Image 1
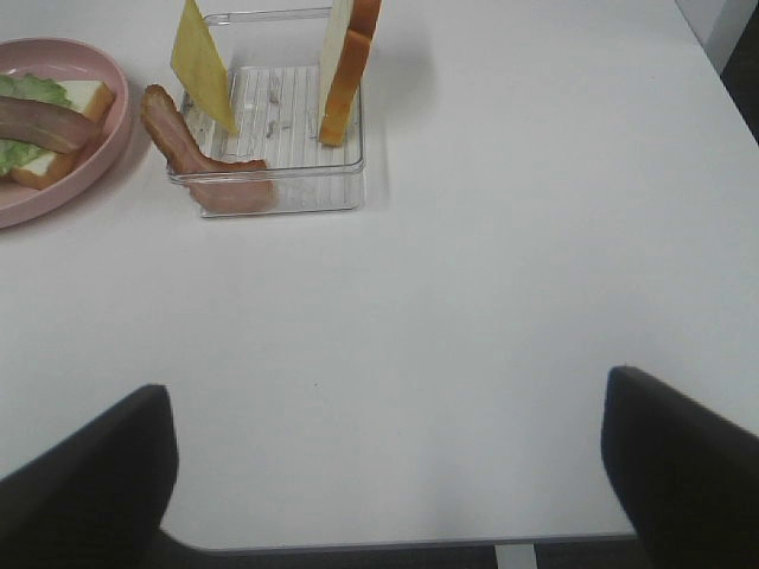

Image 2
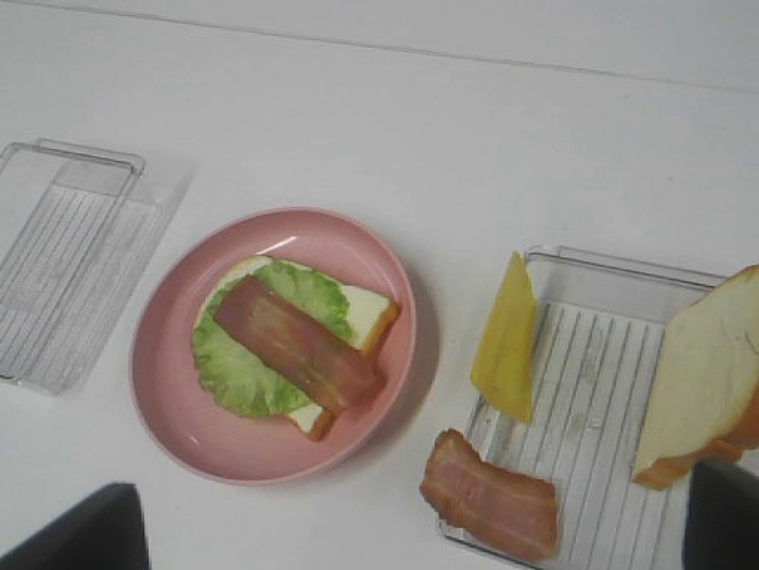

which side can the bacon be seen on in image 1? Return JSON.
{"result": "left"}
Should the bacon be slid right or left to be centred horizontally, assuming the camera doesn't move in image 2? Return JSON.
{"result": "left"}
